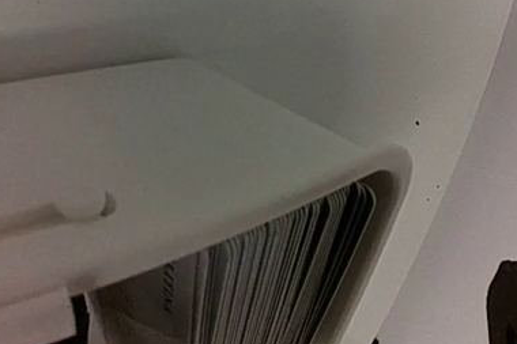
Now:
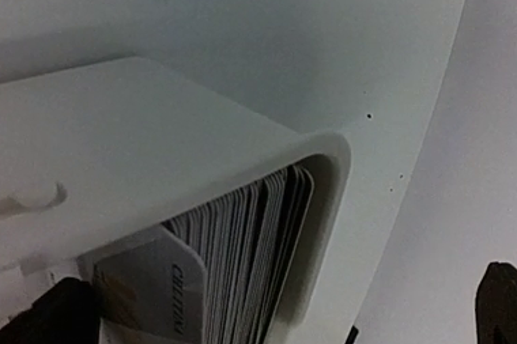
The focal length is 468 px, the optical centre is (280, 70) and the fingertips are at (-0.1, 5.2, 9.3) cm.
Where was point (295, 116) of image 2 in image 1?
[337, 119]
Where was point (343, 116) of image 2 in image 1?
[386, 122]
